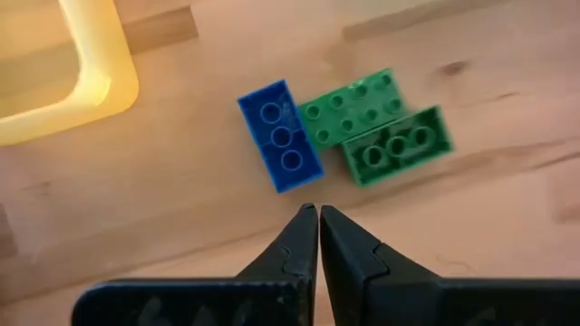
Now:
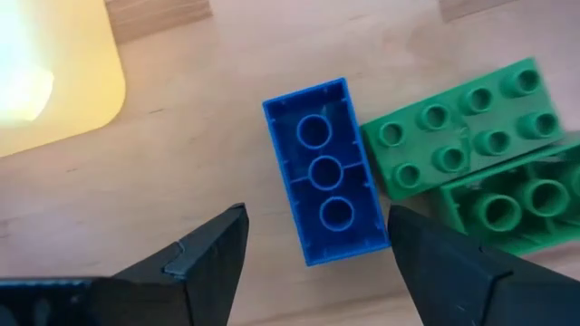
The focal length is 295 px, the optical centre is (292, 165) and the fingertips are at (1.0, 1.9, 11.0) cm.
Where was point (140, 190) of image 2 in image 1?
[152, 155]
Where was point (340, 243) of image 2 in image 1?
[295, 177]
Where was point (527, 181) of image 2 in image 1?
[389, 137]
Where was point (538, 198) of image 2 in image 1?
[396, 147]
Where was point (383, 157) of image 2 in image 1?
[308, 125]
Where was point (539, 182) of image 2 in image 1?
[393, 137]
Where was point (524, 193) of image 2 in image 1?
[386, 144]
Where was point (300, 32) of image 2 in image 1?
[258, 48]
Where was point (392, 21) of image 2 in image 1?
[316, 42]
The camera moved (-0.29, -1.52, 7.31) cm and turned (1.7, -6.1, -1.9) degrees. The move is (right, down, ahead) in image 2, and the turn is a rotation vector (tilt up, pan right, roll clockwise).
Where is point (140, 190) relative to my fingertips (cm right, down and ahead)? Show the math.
Match in image 1: (152, 155)
Lens distortion: small
Corrected for the turn = (152, 155) rotated by (-1.7, 6.1, 1.9) degrees = (189, 160)
Parallax in x = 189 − 140 = 49 px
Pixels from centre = 189 − 292 = -103 px
Depth = (focal length × move right − pixels from centre × move ahead) / parallax = (295 × (-0.29) − (-103) × 7.31) / 49 = (-85.55 − (-752.93)) / 49 = 667.38 / 49 = 13.6 cm
Right of the camera = (x − centre x) × depth / focal length = (140 − 292) × 13.6 / 295 = -7.0 cm
Down from the camera = (y − centre y) × depth / focal length = (190 − 165) × 13.6 / 295 = 1.2 cm
From the fingertips = (right, down, depth) − fingertips = (-7.0, 1.2, 13.6) − (1.0, 1.9, 11.0) = (-8.0, -0.7, 2.6) cm
Between the fingers? no
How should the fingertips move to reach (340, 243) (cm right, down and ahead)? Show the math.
Match in image 1: (295, 177)
Lens distortion: small
Corrected for the turn = (295, 177) rotated by (-1.7, 6.1, 1.9) degrees = (326, 187)
Parallax in y = 187 − 243 = -56 px
Pixels from centre = 187 − 165 = 22 px
Depth = (focal length × move down − pixels from centre × move ahead) / parallax = (295 × (-1.52) − 22 × 7.31) / (-56) = (-448.4 − 160.82) / (-56) = -609.22 / (-56) = 10.9 cm
Right of the camera = (x − centre x) × depth / focal length = (340 − 292) × 10.9 / 295 = 1.8 cm
Down from the camera = (y − centre y) × depth / focal length = (243 − 165) × 10.9 / 295 = 2.9 cm
From the fingertips = (right, down, depth) − fingertips = (1.8, 2.9, 10.9) − (1.0, 1.9, 11.0) = (0.8, 1.0, -0.1) cm
Between the fingers? yes
